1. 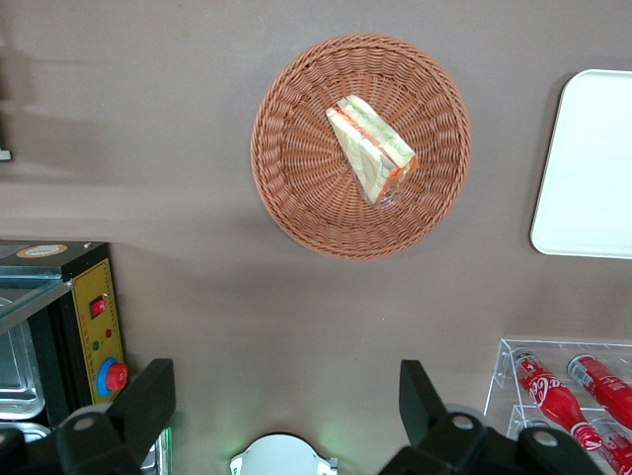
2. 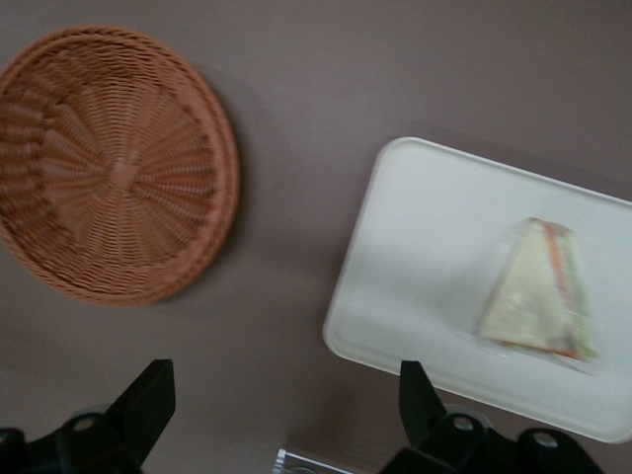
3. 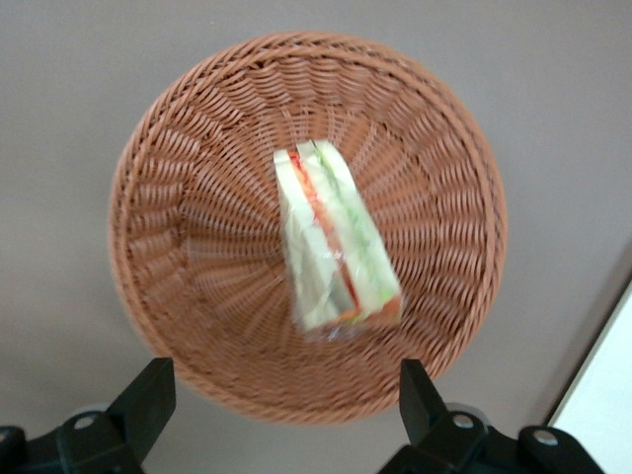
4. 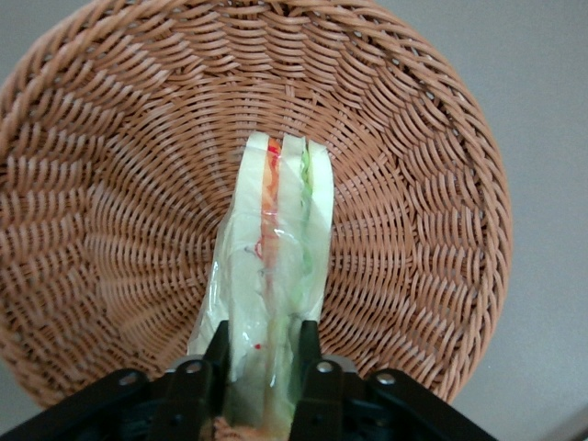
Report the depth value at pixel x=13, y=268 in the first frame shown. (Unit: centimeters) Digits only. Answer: 48.6
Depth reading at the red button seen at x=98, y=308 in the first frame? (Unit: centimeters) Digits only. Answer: 56.4
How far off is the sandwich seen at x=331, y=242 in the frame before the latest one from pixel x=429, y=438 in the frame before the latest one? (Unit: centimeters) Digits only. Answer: 13.9
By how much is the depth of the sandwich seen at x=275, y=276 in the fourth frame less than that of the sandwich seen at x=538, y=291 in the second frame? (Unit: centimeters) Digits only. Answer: 26.9
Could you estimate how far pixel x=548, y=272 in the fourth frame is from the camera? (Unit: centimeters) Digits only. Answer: 24.8
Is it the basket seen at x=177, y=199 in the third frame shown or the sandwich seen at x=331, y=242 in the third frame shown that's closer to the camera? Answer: sandwich
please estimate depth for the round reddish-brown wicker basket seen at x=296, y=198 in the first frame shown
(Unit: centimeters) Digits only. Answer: 56.7
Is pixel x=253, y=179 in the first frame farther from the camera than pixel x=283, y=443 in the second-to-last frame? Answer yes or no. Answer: yes
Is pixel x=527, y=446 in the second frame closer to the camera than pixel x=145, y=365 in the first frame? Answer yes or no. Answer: yes
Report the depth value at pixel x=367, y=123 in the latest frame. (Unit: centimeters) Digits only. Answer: 21.9
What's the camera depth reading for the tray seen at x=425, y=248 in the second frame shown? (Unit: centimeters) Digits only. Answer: 43.2
